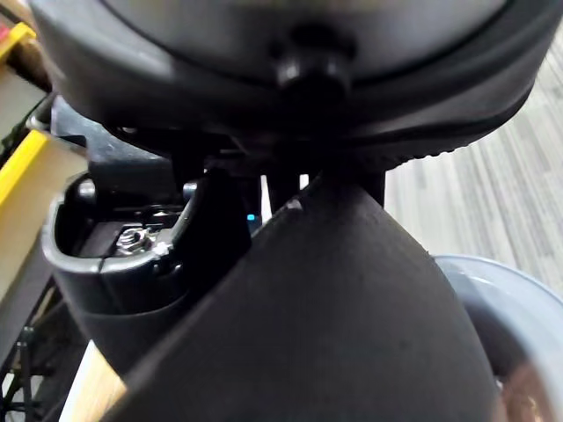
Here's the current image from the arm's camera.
(1) Pixel 401,88 — depth? Reply in plain English.
Solution: The z-distance from the camera to pixel 401,88 is 5.0 cm.
(2) Please verify whether the lens is less than 20 cm from pixel 337,201. (yes/no)
Solution: Yes
(3) So how far away from us is pixel 301,207 in this picture? Reply in plain English.
Solution: The distance from the camera to pixel 301,207 comes out to 6.8 cm.
(4) how far away is pixel 487,88 from the camera in this shot
Reply in plain English.
Solution: Pixel 487,88 has a depth from the camera of 5.2 cm.
(5) Could you estimate how far pixel 235,77 is from the camera? Reply in plain English.
Solution: From the look of it, pixel 235,77 is 4.9 cm from the camera.
(6) How far back from the lens is pixel 499,216? Reply in plain English.
Solution: In this image, the depth of pixel 499,216 is roughly 58.2 cm.
